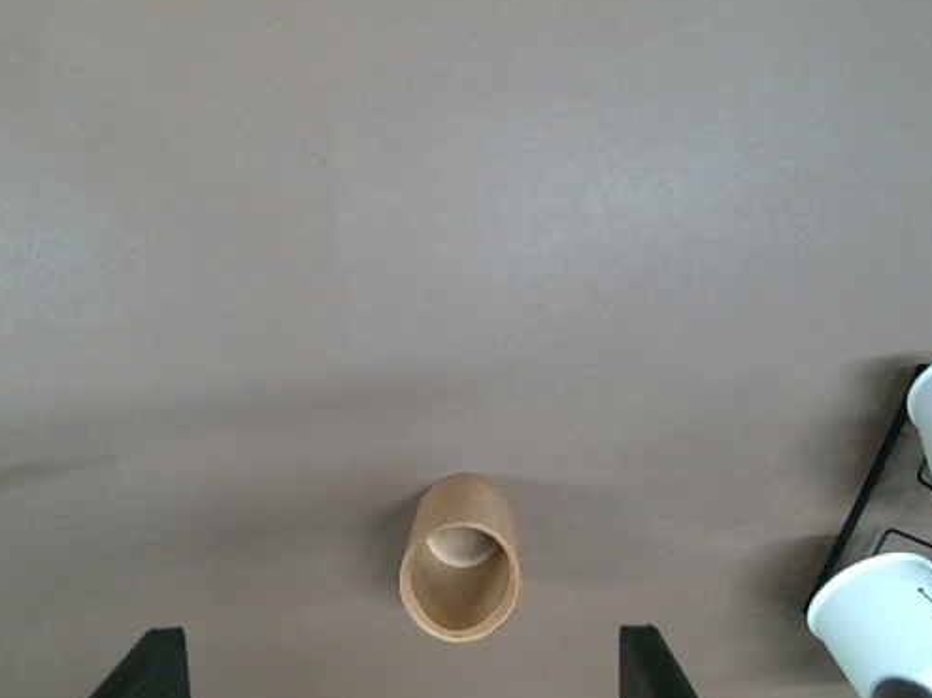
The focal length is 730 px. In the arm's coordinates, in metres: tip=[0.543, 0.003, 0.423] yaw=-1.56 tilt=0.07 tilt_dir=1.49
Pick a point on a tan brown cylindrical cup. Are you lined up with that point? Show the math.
Tan brown cylindrical cup: pixel (459, 557)
Spot straight below the gripper: (468, 383)
Offset right in the image ≈ -0.009 m
Offset up in the image ≈ -0.139 m
Image right, in the arm's axes = (cos(yaw), sin(yaw)) = (cos(-1.56), sin(-1.56)) = (0.011, -1.000)
Image up, in the arm's axes = (-sin(yaw), cos(yaw)) = (1.000, 0.011)
Move = offset right * image right + offset up * image up = -0.009 * (0.011, -1.000) + (-0.139) * (1.000, 0.011) = (-0.139, 0.007) m
Goal = tip + move = (0.543, 0.003) + (-0.139, 0.007) = (0.404, 0.010) m
Distance to move = sqrt((-0.139)^2 + 0.007^2) = 0.139 m
Lined up (within 0.02 m)? 0.139 >= 0.02, so no
